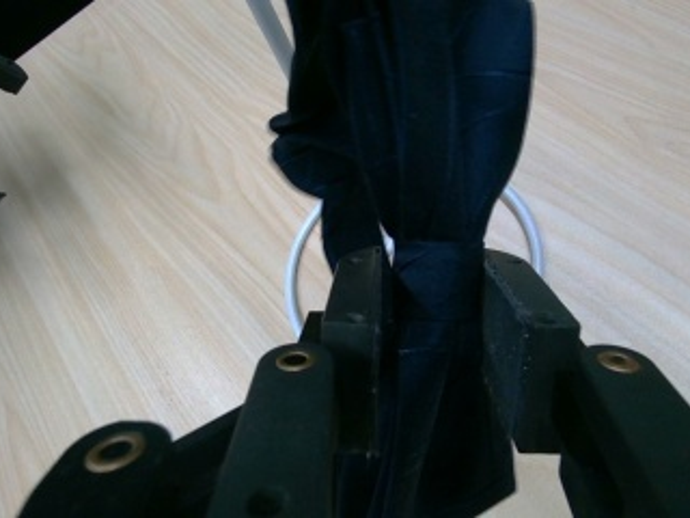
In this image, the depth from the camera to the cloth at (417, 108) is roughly 3.4 in.
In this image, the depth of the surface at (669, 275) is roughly 8.0 in.
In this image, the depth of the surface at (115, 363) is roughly 11.0 in.
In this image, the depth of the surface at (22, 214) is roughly 14.2 in.
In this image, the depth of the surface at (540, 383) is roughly 2.9 in.
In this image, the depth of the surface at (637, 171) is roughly 8.9 in.
